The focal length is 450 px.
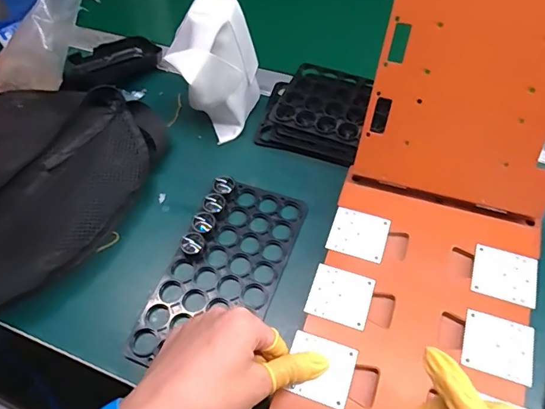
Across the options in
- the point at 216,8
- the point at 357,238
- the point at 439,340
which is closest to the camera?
the point at 439,340

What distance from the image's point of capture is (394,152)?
39.7 cm

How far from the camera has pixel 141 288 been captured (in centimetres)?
41.6

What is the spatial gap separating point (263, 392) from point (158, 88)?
39.8cm

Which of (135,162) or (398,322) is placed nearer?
(398,322)

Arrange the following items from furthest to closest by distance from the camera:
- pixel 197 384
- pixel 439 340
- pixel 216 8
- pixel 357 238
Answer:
pixel 216 8, pixel 357 238, pixel 439 340, pixel 197 384

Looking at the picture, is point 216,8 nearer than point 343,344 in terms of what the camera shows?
No

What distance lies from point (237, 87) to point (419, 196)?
0.712 feet

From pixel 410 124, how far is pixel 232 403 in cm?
26.3

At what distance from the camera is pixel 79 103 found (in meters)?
0.47

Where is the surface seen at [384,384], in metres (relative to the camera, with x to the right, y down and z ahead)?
(0.080, 0.130, 0.324)

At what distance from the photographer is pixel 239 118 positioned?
1.631 ft

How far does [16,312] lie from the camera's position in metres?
0.37

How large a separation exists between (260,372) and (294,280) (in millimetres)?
120

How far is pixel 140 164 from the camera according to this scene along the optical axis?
1.518ft

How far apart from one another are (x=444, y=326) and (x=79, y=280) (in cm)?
31.1

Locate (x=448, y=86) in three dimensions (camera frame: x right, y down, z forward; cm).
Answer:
(14.4, -9.7, 36.9)

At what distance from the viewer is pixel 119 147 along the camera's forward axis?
1.517ft

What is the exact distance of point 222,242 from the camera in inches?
16.74

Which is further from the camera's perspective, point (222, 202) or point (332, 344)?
point (222, 202)

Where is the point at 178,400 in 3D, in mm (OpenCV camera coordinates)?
(-56, 118, 267)

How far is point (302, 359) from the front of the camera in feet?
1.05

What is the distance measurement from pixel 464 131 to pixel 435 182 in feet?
0.16
